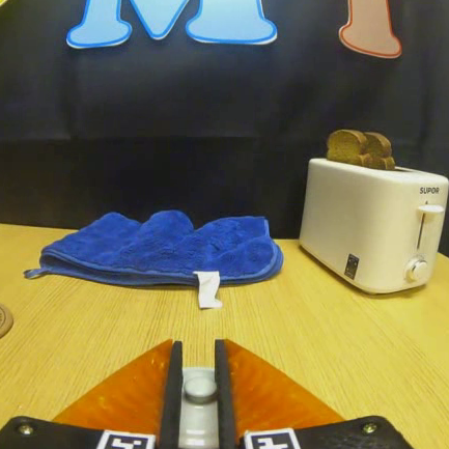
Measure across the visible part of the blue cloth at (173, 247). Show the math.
Actual size ≈ 29.6 cm
Edges: (46, 247), (278, 247)
Size in the image = 278 − 46 = 232 px
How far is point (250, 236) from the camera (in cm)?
45.6
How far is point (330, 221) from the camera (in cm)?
42.9
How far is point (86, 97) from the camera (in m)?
0.56
